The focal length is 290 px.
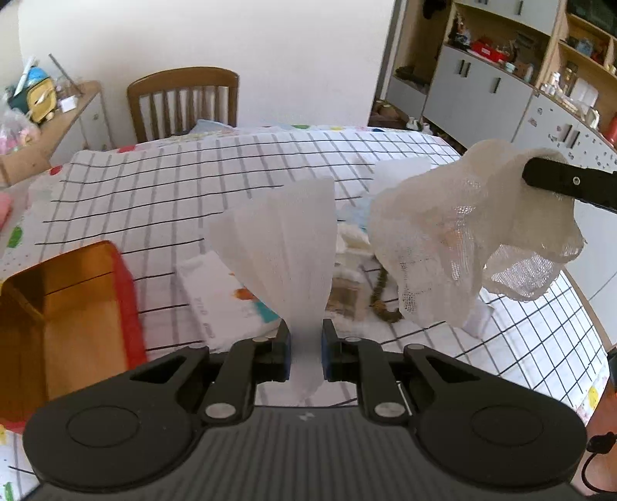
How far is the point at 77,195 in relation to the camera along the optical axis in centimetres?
38.7

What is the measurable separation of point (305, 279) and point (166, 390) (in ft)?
0.283

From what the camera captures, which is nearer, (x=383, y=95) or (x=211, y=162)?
(x=211, y=162)

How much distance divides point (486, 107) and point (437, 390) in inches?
98.89

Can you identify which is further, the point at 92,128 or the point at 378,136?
the point at 92,128

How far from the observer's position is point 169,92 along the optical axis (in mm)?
935

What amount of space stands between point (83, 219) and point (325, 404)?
441 mm

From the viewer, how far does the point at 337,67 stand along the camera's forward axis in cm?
114.1

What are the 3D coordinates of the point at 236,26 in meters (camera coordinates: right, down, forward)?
(-0.274, -0.913, 0.846)

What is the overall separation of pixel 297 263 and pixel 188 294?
0.192 m

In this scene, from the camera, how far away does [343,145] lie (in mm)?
570

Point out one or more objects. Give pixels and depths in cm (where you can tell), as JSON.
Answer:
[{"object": "table", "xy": [521, 346], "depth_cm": 30.0}, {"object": "wooden chair", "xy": [182, 101], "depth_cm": 99.1}, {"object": "white wipe", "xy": [285, 246], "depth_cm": 14.1}, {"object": "tissue pack", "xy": [228, 296], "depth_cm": 28.8}, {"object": "gauze cloth", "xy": [456, 238]}, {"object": "red box", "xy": [77, 308], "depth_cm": 27.0}]

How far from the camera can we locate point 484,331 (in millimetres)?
315

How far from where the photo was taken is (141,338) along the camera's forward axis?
0.837 feet

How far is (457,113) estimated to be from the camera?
2.054 m

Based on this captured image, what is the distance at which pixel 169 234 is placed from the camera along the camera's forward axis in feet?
1.195

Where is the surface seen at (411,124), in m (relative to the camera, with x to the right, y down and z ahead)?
(1.046, -1.301, 2.491)
